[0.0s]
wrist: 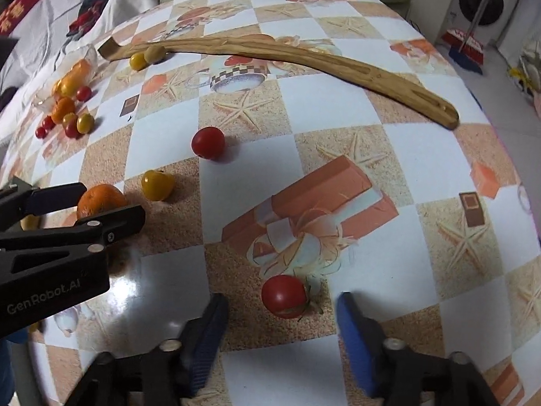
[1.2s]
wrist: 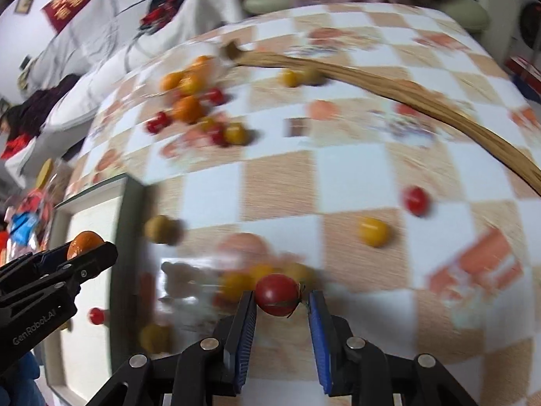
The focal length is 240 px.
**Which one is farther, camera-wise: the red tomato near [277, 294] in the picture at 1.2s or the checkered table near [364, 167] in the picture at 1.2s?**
The checkered table.

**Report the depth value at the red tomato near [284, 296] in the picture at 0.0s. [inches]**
4.3 inches.

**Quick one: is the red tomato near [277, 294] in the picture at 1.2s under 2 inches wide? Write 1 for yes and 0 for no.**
1

